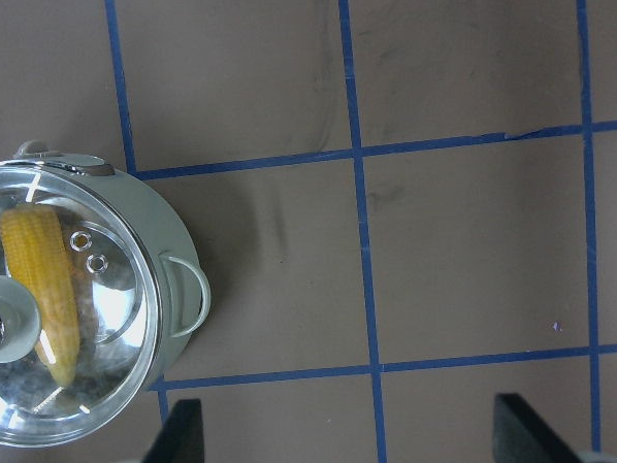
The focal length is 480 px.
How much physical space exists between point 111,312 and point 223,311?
12.0cm

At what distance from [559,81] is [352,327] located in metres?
0.336

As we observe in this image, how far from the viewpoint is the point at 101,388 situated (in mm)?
432

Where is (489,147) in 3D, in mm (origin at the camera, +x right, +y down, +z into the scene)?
(189, -87, 495)

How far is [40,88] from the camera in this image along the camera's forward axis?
51.0cm

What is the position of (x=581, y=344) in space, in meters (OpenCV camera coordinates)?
(0.298, 0.124, 0.518)

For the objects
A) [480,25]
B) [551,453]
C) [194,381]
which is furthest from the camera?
[194,381]

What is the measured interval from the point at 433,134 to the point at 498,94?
0.077 m

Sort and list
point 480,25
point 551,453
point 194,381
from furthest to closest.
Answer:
point 194,381
point 480,25
point 551,453

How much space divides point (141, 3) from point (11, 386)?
39.7cm

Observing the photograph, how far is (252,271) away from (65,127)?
25.4 centimetres

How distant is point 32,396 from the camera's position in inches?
17.30

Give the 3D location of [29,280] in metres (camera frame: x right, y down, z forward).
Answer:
(-0.258, 0.046, 0.442)

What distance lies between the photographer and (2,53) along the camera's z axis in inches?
19.93

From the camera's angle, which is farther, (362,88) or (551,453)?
(362,88)

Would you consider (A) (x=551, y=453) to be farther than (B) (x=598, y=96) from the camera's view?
No

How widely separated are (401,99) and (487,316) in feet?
0.824

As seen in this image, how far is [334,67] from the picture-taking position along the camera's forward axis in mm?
493

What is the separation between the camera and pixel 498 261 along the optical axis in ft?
1.675

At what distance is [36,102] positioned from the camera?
1.680 feet

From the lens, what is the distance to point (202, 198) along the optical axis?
517 mm

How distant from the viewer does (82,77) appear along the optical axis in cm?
50.6
